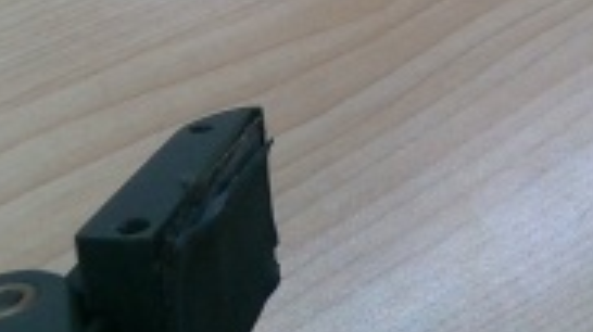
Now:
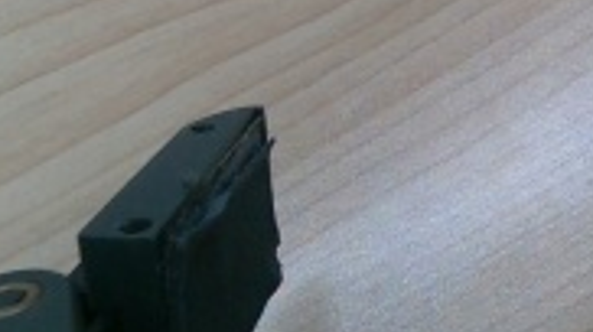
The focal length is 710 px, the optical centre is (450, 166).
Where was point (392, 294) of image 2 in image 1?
out of view
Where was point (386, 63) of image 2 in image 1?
[370, 162]
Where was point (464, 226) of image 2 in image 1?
[440, 311]
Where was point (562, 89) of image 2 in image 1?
[529, 183]
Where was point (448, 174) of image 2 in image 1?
[426, 263]
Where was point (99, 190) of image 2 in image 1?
hidden
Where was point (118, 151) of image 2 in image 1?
hidden
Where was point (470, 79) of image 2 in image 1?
[447, 176]
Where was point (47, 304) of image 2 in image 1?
on the gripper
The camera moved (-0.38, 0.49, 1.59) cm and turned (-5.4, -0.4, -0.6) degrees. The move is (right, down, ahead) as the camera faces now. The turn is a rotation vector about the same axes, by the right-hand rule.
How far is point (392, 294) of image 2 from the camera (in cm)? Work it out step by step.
In image 1: out of view, so can't triangulate
Depth ≈ 13.1 cm
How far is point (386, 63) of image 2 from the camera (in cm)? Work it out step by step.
In image 1: (370, 162)
Lens distortion: small
Corrected for the turn = (370, 162) rotated by (5.4, 0.4, 0.6) degrees = (375, 94)
Disparity in y = 94 - 63 = 31 px
Pixels from centre = 94 - 166 = -72 px
Depth = (focal length * move down - pixels from centre * move ahead) / disparity = (710 * 0.49 - (-72) * 1.59) / 31 = (347.9 - (-114.48)) / 31 = 462.38 / 31 = 14.9 cm
